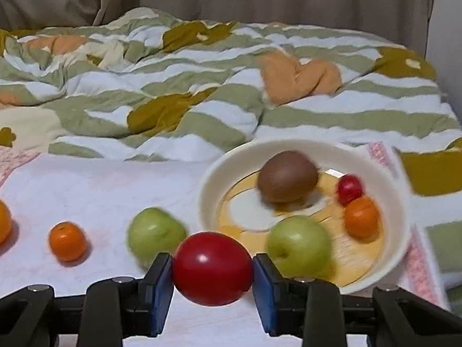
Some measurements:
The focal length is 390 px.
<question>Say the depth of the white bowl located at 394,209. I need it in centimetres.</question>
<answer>The distance between the lens and the white bowl located at 394,209 is 34.0 centimetres.</answer>
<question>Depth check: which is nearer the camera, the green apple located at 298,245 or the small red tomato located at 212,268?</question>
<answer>From the camera's viewpoint, the closer of the green apple located at 298,245 and the small red tomato located at 212,268 is the small red tomato.</answer>
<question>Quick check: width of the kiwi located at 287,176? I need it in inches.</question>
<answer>Edge to edge, the kiwi located at 287,176 spans 2.3 inches.</answer>
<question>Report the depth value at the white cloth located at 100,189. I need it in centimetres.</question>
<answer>The white cloth located at 100,189 lies at roughly 42.2 centimetres from the camera.</answer>
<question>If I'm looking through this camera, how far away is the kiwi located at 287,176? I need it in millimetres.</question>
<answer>Measured from the camera, the kiwi located at 287,176 is 364 millimetres away.</answer>
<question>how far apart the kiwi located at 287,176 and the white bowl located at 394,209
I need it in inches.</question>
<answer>The 3D distance between the kiwi located at 287,176 and the white bowl located at 394,209 comes to 4.4 inches.</answer>
